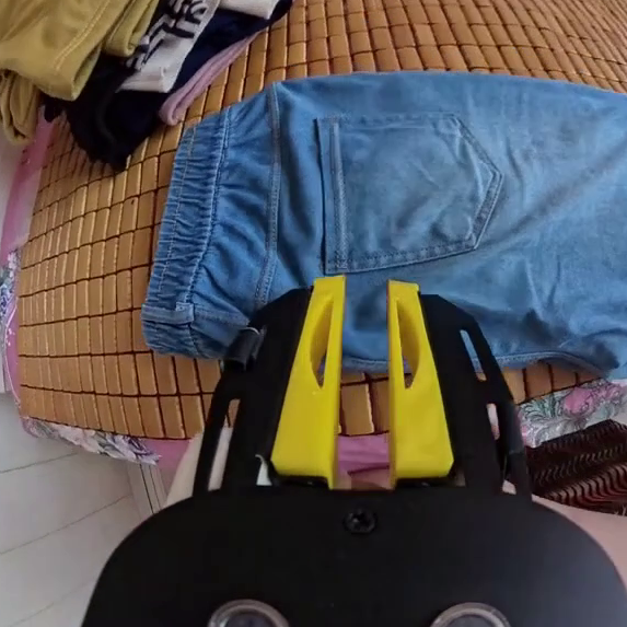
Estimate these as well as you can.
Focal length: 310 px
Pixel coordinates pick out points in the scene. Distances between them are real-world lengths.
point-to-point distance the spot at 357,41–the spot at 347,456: 408mm
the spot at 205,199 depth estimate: 235mm
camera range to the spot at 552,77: 196mm
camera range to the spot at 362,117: 220mm
